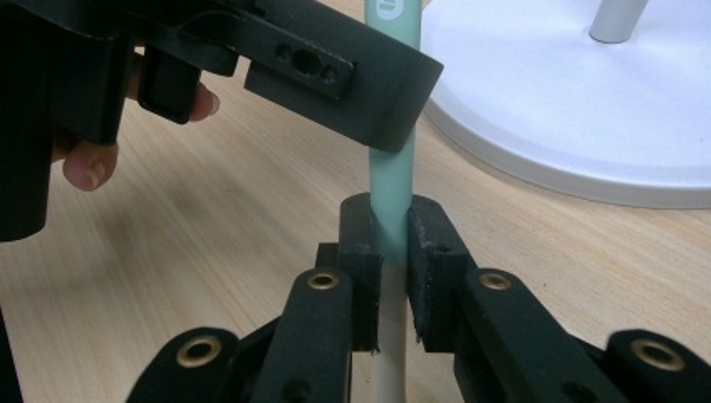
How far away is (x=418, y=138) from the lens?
18.1 cm

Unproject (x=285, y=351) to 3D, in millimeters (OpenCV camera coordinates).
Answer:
(-10, 21, 52)

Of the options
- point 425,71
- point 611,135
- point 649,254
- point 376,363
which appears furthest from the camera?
point 611,135

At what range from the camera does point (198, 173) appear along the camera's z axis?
19.1 centimetres

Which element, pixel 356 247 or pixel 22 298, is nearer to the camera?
pixel 356 247

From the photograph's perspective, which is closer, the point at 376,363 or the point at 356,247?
the point at 356,247

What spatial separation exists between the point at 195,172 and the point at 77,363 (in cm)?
9.7

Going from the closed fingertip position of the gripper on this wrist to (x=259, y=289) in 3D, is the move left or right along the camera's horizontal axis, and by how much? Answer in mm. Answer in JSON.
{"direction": "left", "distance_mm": 47}

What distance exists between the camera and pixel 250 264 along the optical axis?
0.504 ft

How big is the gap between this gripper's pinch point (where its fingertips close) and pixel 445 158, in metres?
0.073

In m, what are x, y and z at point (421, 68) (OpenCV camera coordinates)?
(0.012, -0.023, 0.063)

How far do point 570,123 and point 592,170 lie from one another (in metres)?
0.028

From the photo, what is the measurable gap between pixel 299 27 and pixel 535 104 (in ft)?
0.433

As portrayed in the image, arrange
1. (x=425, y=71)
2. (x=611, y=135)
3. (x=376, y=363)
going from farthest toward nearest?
(x=611, y=135) > (x=376, y=363) > (x=425, y=71)

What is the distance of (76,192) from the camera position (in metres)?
0.197

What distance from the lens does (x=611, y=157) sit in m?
0.144

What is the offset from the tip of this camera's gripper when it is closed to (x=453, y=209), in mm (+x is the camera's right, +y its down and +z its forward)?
(33, -3, 42)

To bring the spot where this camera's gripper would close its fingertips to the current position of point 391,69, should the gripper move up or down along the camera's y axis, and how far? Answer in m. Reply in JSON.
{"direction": "up", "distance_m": 0.029}

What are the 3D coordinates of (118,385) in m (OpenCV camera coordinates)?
(-0.086, 0.067, 0.132)

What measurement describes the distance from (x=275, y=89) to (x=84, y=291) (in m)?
0.147

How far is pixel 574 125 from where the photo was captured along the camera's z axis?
0.516ft

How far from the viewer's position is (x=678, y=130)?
0.483ft

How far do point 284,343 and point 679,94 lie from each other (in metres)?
0.197

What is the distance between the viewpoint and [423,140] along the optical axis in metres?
0.180

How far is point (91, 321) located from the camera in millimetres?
149

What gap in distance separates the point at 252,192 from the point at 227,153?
3.5 cm

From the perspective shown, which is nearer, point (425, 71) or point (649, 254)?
point (425, 71)
